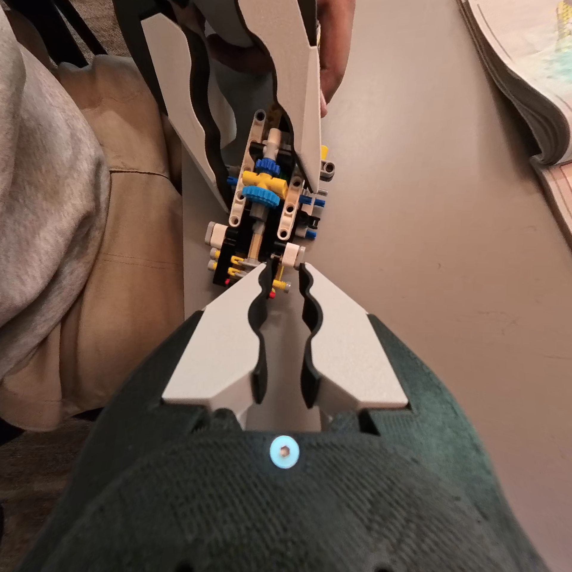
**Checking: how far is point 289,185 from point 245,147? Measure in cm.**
8.3 cm.

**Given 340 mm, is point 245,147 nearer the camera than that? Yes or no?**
Yes.

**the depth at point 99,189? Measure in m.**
0.215 m.

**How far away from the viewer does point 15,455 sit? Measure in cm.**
85.4 cm.

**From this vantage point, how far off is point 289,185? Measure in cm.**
15.0 cm.

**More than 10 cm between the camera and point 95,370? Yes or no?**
Yes.

